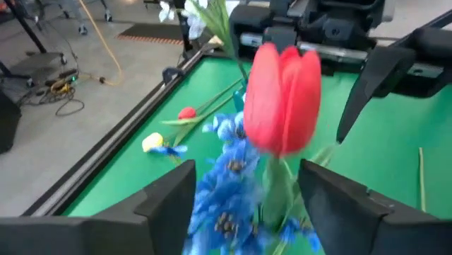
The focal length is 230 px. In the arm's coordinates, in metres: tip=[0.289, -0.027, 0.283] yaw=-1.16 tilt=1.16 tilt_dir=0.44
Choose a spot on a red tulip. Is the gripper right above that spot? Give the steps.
Red tulip: pixel (282, 95)
Going straight down, the gripper lands: below the image
Gap right in the image ≈ 0.014 m
Gap up in the image ≈ 0.009 m
Image right, in the arm's axes = (cos(yaw), sin(yaw)) = (cos(-1.16), sin(-1.16)) = (0.399, -0.917)
Image up, in the arm's axes = (-sin(yaw), cos(yaw)) = (0.917, 0.399)
Move = gap right * image right + gap up * image up = 0.014 * (0.399, -0.917) + 0.009 * (0.917, 0.399) = (0.014, -0.009) m
Goal = tip + move = (0.289, -0.027) + (0.014, -0.009) = (0.303, -0.036) m
Distance to move = sqrt(0.014^2 + (-0.009)^2) = 0.017 m
Lined up (within 0.02 m)? 0.017 < 0.02, so yes
